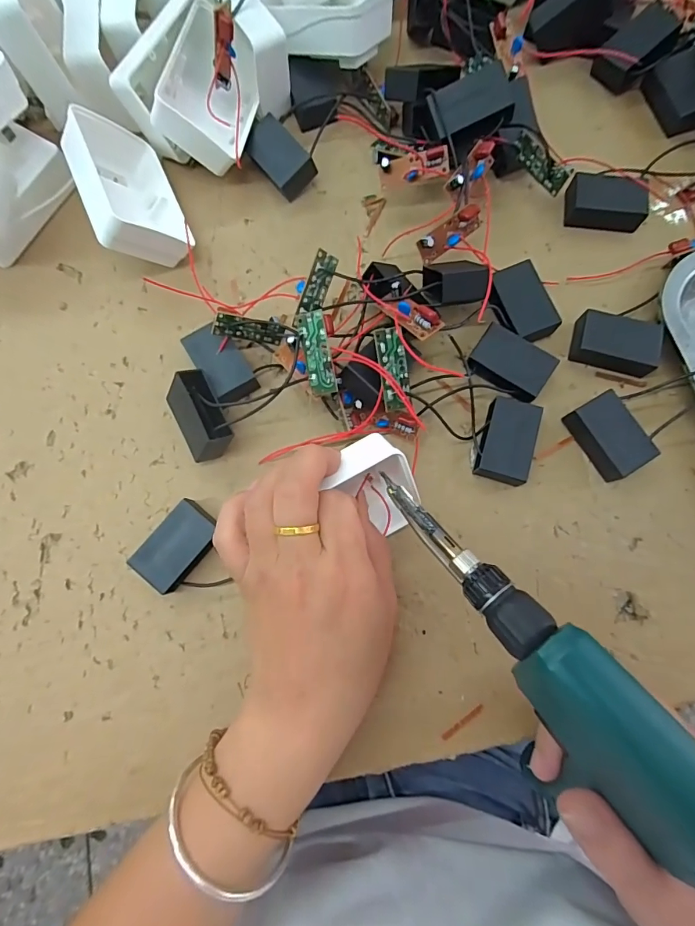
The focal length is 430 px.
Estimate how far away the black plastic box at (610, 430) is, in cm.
25.8
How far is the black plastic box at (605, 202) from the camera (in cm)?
28.9
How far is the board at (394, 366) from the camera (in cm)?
23.8
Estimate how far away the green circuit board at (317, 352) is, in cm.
23.9
